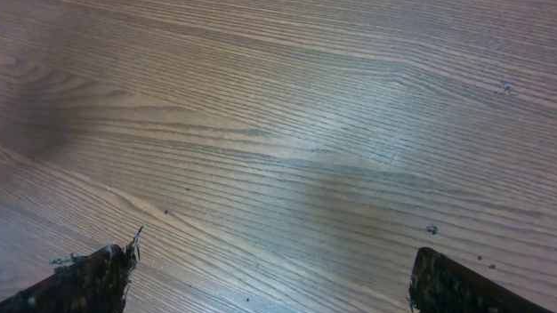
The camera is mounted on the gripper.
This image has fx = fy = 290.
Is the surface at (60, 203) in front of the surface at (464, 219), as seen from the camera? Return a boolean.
false
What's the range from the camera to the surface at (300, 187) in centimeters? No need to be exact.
Close to 30 cm.
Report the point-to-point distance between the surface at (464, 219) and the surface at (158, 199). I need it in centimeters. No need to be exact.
Best guess: 32 cm.
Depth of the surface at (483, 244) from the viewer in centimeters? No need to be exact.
Maybe 26 cm.
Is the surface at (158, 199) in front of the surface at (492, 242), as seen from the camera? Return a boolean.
false
